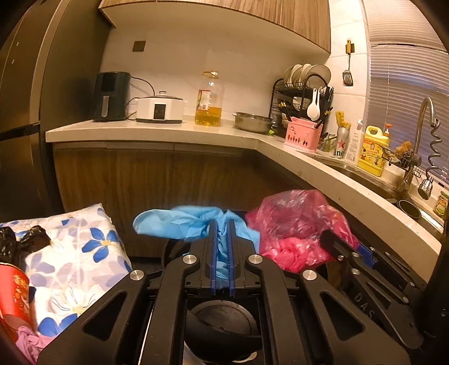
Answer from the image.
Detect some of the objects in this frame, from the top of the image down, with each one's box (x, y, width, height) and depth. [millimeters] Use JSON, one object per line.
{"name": "black air fryer", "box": [93, 71, 38, 51], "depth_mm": 733}
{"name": "cooking oil bottle", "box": [195, 71, 28, 55], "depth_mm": 945}
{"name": "black dish rack", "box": [269, 74, 64, 63], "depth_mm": 1129}
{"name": "metal bowl", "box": [233, 112, 39, 22], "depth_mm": 1026}
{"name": "pink utensil holder", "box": [284, 117, 39, 35], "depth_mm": 679}

